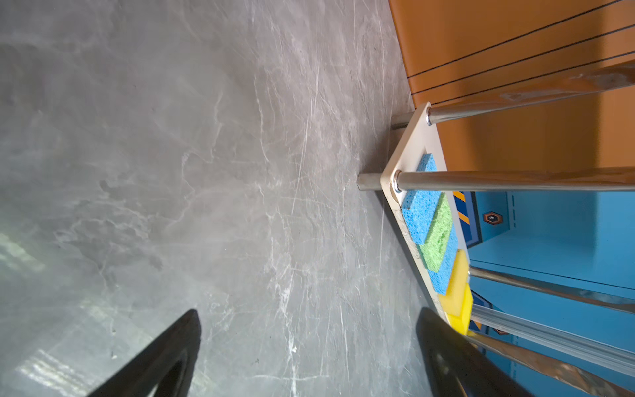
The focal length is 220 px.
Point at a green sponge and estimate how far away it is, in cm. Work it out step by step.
Position in the image: (433, 248)
Edges: (426, 266), (446, 199)
Span in pixels = √((446 − 426)² + (266 − 199)²) = 70 px
True span ≈ 12.0 cm
Distance from the camera = focal length × true span ÷ span in pixels = 220 × 12.0 ÷ 70 = 37.7 cm
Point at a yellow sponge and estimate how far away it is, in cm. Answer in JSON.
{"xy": [450, 301], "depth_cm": 42.5}
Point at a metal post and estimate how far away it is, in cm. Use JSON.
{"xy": [446, 112], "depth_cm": 36.7}
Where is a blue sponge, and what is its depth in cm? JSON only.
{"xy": [417, 207], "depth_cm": 32.9}
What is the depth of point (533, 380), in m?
0.680
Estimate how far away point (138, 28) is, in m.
0.168
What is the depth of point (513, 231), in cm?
60.5
